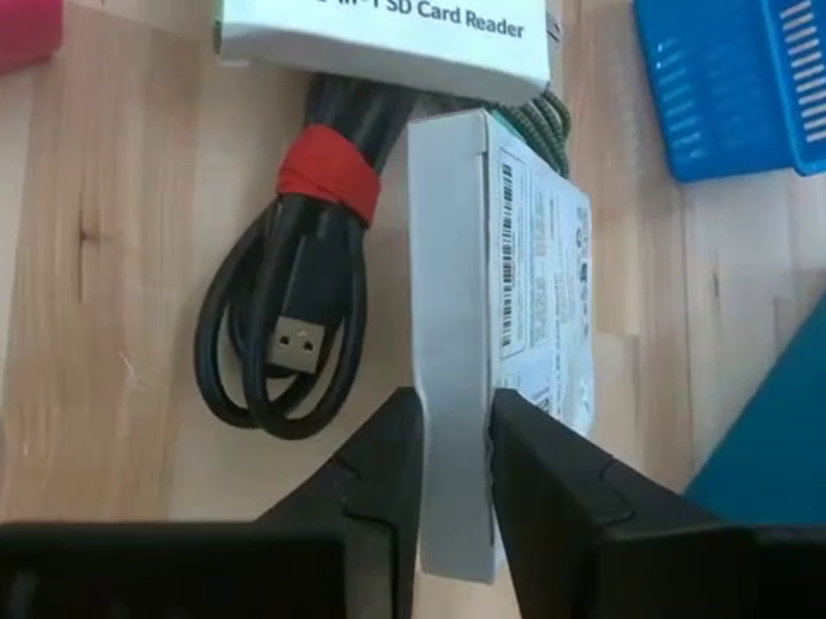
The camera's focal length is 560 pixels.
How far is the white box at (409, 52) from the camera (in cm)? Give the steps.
Physical span ≈ 8.4 cm
Edge pixels: (219, 52), (548, 52)
Apparent span = 548 - 219 = 329 px
Distance from the camera = focal length · physical span / apparent span = 560 · 8.4 / 329 = 14.3 cm
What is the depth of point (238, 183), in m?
0.157
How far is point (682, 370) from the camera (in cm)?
25.2
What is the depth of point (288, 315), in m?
0.137
